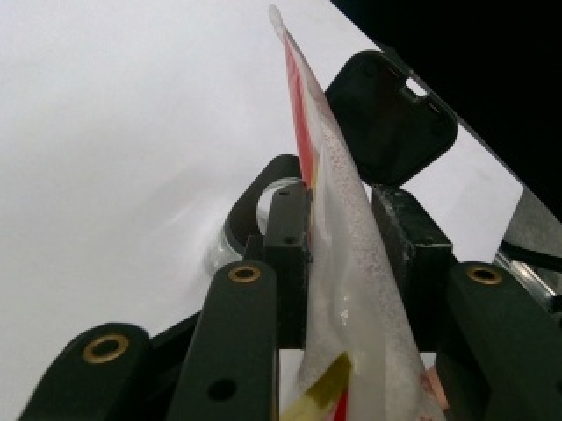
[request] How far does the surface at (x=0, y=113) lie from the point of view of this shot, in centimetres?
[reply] 27.2 cm
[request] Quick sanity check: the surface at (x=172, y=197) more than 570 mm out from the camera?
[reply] no
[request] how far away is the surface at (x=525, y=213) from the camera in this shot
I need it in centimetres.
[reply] 136.8 cm
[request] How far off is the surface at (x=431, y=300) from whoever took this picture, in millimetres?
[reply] 82 mm
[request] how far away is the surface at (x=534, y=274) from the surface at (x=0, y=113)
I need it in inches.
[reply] 57.5 in
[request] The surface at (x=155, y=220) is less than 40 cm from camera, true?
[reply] yes
